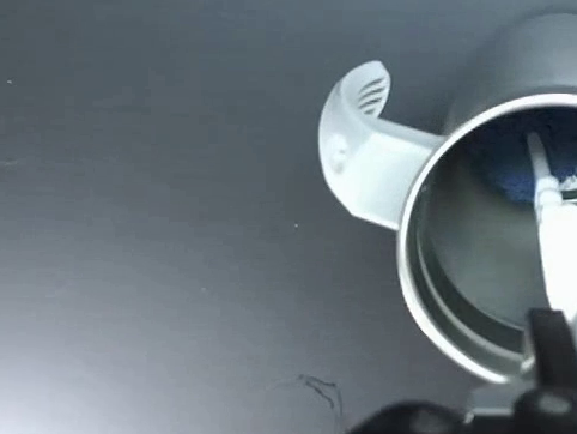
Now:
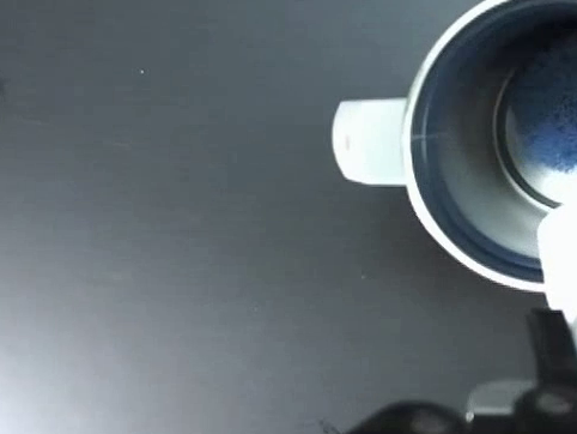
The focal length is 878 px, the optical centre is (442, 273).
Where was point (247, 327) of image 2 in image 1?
[199, 306]
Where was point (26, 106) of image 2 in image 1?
out of view
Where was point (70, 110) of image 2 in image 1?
out of view
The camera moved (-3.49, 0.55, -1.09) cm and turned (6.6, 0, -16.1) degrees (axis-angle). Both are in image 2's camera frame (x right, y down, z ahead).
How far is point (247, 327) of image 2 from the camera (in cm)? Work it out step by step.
Match in image 1: (199, 306)
Lens distortion: small
With the camera's turn undone = (199, 306) rotated by (-6.6, 0, 16.1) degrees = (184, 337)
Disparity in x = 184 - 247 = -63 px
Pixels from centre = 184 - 442 = -258 px
Depth = (focal length * move right - pixels from centre * move ahead) / disparity = (878 * (-3.49) - (-258) * (-1.09)) / (-63) = (-3064.22 - 281.22) / (-63) = -3345.44 / (-63) = 53.1 cm
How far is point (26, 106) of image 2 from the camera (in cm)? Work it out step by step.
Match in image 1: out of view, so can't triangulate
Estimated depth: about 52.8 cm
